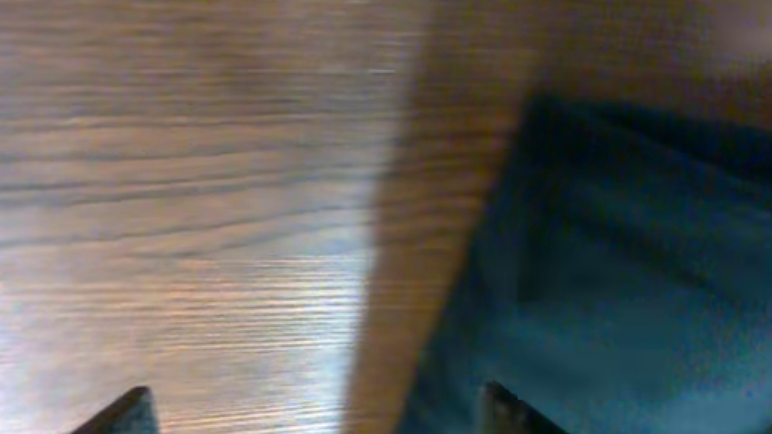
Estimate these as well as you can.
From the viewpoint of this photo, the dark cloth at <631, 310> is 0.157 m away.
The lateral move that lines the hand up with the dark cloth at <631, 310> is 0.099 m right.
